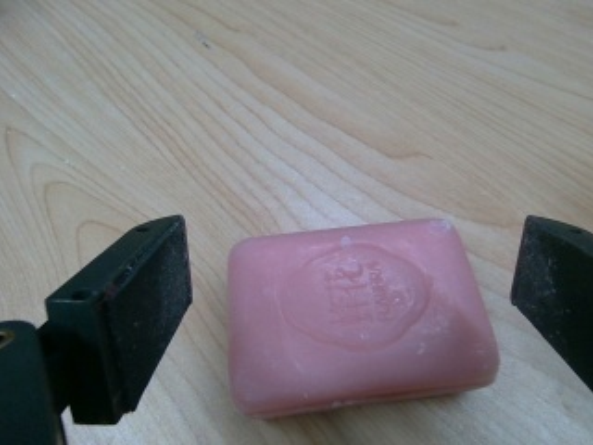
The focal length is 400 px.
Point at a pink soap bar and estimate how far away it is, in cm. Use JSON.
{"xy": [360, 325], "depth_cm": 11.3}
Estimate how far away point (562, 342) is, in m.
0.083
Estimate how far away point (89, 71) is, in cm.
21.5
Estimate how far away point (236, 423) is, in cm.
12.5
